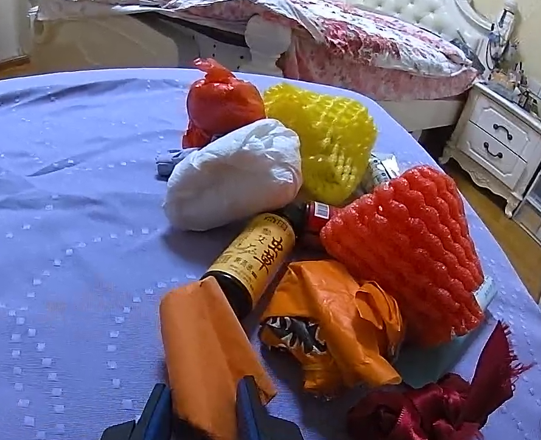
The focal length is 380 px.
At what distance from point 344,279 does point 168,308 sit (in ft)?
0.206

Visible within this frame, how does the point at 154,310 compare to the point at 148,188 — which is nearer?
the point at 154,310

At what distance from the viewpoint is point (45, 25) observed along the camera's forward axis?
148.6cm

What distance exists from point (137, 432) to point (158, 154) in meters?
0.190

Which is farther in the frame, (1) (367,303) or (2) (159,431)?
(1) (367,303)

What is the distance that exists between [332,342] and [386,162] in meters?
0.162

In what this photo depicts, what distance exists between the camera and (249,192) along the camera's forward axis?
6.48 inches

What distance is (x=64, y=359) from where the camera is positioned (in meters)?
0.113

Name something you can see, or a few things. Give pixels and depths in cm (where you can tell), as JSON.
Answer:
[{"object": "white bag", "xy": [233, 181], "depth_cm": 16.4}, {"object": "flat orange wrapper", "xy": [198, 336], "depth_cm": 11.0}, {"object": "yellow foam net", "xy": [326, 135]}, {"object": "red foam net", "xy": [405, 252]}, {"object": "crumpled orange bag", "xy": [331, 331], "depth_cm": 11.3}, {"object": "dark red ribbon", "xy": [429, 415], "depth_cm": 11.3}]

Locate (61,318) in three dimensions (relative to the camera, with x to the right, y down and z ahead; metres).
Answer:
(-0.082, 0.037, 0.126)

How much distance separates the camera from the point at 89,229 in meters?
0.169

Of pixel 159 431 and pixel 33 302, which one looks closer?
pixel 159 431

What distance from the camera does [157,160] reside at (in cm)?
21.4

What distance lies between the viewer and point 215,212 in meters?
0.171

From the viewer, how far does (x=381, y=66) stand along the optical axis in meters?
1.005

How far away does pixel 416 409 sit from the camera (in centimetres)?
11.3

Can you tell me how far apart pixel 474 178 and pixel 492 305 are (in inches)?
79.33

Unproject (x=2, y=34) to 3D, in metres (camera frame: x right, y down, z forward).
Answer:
(-1.769, -1.478, 1.937)
